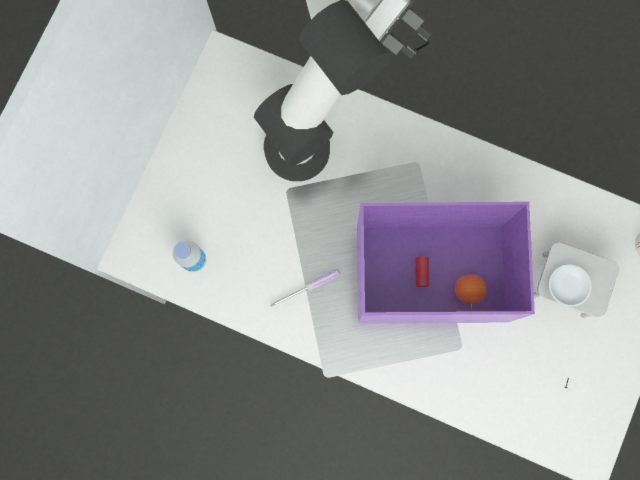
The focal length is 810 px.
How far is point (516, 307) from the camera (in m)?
1.53
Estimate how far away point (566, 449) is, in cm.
158.7
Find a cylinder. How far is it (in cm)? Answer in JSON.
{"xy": [422, 271], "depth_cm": 161.9}
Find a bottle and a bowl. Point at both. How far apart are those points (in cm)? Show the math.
Bottle: at (189, 256), depth: about 154.6 cm
Bowl: at (570, 285), depth: about 154.0 cm
Gap across the image: about 72.5 cm
Depth gap = 154.6 - 154.0 = 0.6 cm
Straight-line distance = sqrt(gap across the image^2 + depth gap^2) = sqrt(72.5^2 + 0.6^2) = 72.5 cm
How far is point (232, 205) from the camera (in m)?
1.68
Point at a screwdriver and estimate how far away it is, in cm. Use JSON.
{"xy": [312, 284], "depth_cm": 163.3}
